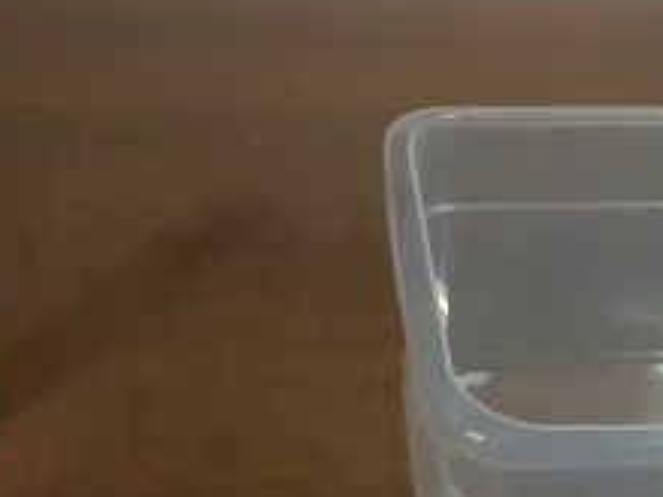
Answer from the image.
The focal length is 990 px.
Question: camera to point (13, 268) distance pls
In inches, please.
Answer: About 15.4 in from the camera.

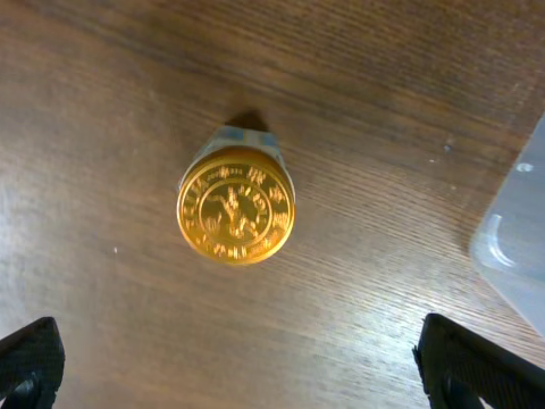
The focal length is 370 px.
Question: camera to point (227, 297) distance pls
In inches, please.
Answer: About 7.6 in from the camera.

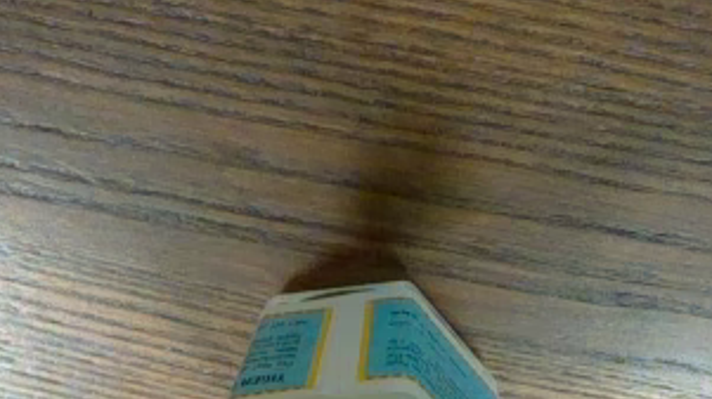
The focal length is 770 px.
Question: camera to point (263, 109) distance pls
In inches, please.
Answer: About 4.6 in from the camera.

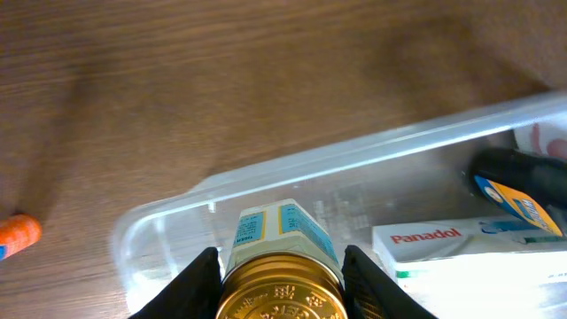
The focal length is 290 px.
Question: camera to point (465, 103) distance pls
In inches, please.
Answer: About 8.5 in from the camera.

